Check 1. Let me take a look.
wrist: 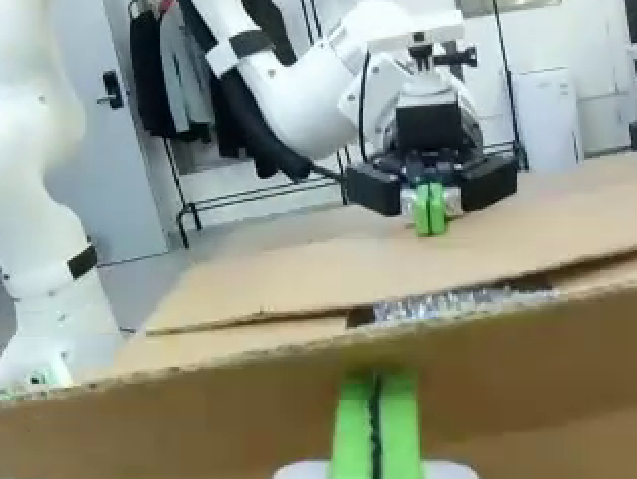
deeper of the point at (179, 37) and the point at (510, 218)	point at (179, 37)
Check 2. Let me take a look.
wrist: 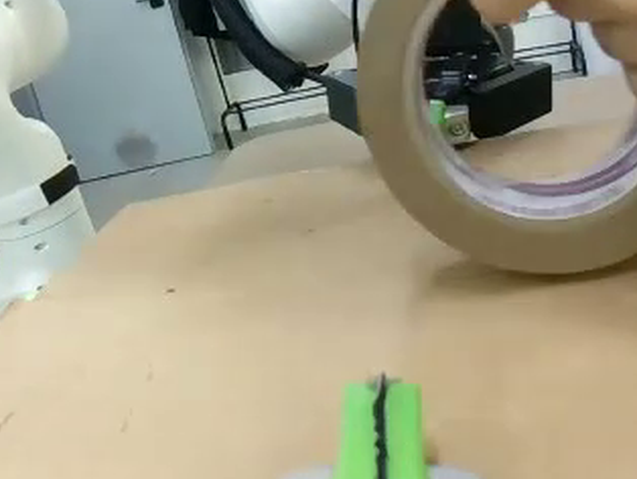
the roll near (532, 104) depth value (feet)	1.2
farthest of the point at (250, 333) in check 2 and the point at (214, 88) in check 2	point at (214, 88) in check 2
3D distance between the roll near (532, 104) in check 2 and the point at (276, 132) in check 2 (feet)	12.3
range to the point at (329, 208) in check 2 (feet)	1.1
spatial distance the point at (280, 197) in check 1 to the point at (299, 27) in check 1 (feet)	3.3
